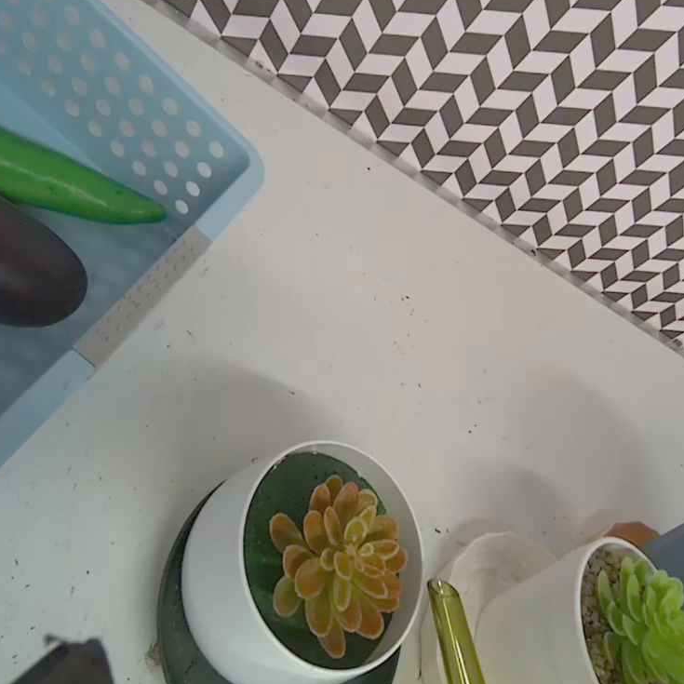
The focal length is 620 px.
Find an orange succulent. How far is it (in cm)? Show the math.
Pixel: (345, 556)
Edge pixels: (303, 518), (382, 633)
Size in the image = √((382 - 303)² + (633 - 518)²) = 140 px
True size ≈ 5.6 cm
Depth = focal length × true size / size in the image = 620 × 5.6 / 140 = 24.8 cm
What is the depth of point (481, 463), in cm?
45.7
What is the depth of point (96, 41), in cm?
32.8
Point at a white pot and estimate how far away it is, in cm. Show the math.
Pixel: (234, 637)
Edge pixels: (187, 620), (416, 521)
Size in the image = √((416 - 187)² + (620 - 521)²) = 249 px
True size ≈ 11.2 cm
Depth = focal length × true size / size in the image = 620 × 11.2 / 249 = 27.9 cm
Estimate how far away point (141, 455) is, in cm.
31.4
